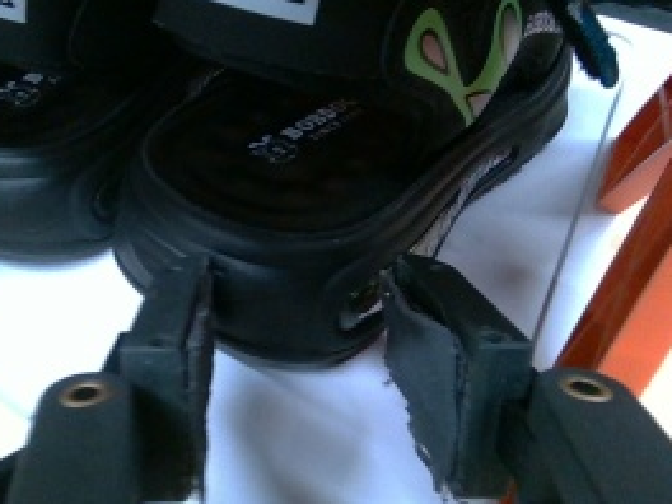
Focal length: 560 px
Say the depth of point [34, 54]. Use cm.
11 cm

Judging from the image, how far is point [390, 352] from point [589, 85]? Use cm.
19 cm

Point [663, 439] and point [464, 268]: which of them is farther from the lens?
Point [464, 268]

How far would I have to move to get from point [635, 385] to point [464, 268] in a straight line? Use cm.
9 cm

Is point [589, 85] located more distant from the camera compared to point [635, 385]? (Y/N)
Y

Is point [482, 342] farther from the camera than point [390, 352], or is it the other way around?
Point [390, 352]

